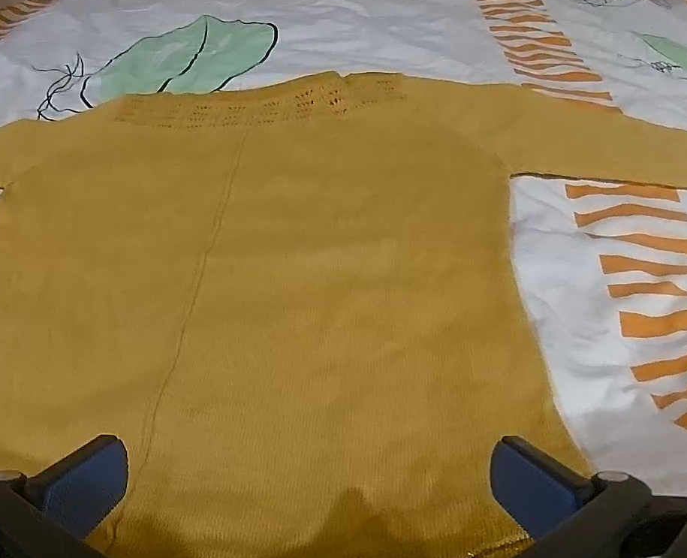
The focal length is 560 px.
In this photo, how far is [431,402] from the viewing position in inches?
9.44

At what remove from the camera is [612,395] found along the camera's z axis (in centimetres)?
24.2

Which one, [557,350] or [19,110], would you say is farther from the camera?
[19,110]

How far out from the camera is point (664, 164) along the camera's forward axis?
396 mm

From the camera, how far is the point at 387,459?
0.219 m

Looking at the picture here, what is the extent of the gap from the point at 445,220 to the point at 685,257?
0.537 feet

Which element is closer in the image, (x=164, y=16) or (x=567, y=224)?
(x=567, y=224)

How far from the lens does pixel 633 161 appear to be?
1.300 feet

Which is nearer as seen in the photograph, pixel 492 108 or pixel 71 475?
pixel 71 475

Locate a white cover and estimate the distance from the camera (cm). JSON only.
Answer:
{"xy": [682, 287], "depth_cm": 29.9}

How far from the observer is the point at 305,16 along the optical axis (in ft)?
2.095

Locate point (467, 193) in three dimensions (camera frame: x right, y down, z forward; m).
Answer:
(0.081, -0.057, 0.361)

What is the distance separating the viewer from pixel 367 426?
233 millimetres

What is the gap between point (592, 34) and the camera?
1.963 ft

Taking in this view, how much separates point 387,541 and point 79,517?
0.412 ft

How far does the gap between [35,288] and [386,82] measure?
1.106ft

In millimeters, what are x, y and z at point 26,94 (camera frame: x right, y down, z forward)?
(-361, -220, 549)

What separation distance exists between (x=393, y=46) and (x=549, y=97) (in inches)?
7.06
